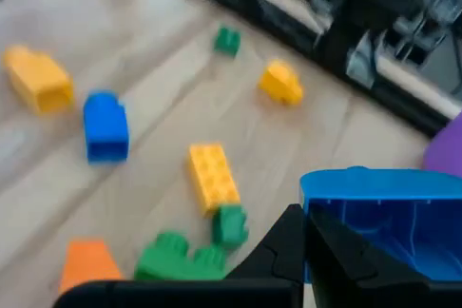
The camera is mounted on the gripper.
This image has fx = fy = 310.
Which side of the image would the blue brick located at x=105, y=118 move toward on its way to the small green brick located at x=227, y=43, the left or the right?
right
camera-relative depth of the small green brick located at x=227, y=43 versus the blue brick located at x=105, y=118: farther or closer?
farther
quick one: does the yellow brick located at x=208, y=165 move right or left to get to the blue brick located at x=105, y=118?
left
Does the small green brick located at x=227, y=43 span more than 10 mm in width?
yes
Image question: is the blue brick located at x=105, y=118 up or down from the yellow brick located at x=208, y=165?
up
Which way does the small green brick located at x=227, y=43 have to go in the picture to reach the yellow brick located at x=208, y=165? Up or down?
down
